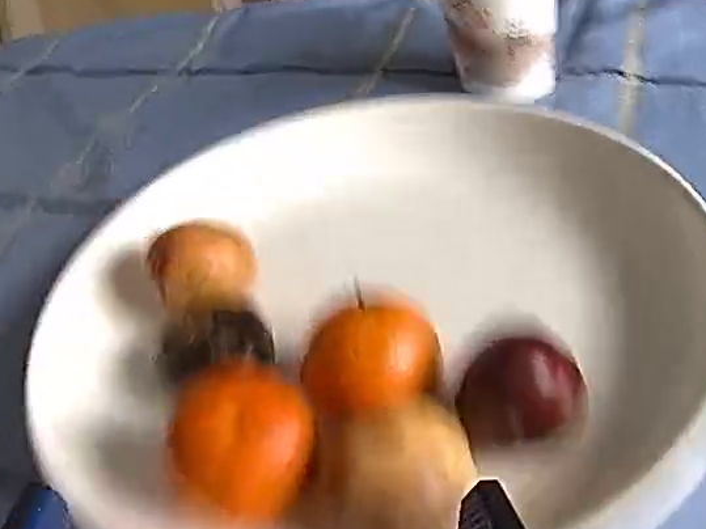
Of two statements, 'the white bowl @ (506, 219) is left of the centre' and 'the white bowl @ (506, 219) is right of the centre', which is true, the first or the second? The second
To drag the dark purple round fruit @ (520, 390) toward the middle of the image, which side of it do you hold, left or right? Left
